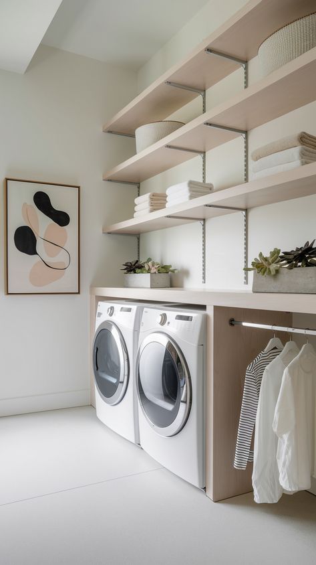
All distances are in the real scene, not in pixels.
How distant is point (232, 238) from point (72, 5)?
1.88m

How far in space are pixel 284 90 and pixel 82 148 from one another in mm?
1999

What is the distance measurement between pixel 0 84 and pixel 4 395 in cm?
230

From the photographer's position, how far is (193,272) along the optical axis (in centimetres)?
306

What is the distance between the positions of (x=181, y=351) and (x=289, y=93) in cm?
131

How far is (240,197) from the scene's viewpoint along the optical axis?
7.19 ft

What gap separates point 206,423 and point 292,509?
1.73ft

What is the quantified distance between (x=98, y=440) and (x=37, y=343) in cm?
97

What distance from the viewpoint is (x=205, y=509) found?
1948 mm

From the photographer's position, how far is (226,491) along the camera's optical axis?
2.06 metres

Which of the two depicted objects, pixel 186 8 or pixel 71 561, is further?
pixel 186 8

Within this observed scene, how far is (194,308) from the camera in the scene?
2.44 m

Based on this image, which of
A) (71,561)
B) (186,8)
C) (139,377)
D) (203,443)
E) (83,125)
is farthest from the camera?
(83,125)

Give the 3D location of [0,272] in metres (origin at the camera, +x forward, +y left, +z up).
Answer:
(3.26, 1.18, 0.08)

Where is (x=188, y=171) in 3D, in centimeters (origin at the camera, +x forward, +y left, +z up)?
(313, -22, 80)

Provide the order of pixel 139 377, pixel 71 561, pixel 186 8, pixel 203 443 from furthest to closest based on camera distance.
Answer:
1. pixel 186 8
2. pixel 139 377
3. pixel 203 443
4. pixel 71 561

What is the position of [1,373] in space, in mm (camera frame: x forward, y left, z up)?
(3240, 1165, -672)

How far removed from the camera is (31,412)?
3344 millimetres

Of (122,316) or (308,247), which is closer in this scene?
(308,247)

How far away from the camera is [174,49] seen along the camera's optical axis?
327cm

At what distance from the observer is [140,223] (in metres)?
3.14

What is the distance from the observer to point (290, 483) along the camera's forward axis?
1660 millimetres

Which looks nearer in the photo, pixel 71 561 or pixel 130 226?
pixel 71 561
